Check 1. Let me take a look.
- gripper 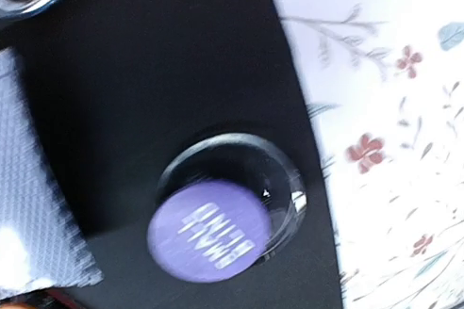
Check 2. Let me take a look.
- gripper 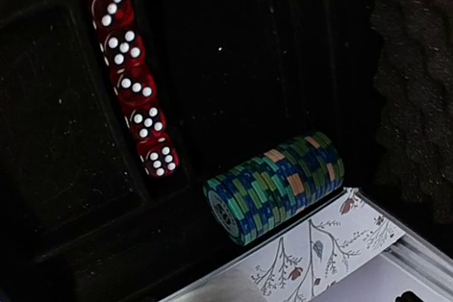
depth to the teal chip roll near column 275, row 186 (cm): 15.9
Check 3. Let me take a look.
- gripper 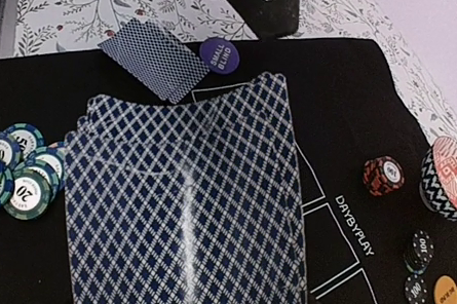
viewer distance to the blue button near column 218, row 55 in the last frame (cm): 38.1
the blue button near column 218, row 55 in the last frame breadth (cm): 4.6
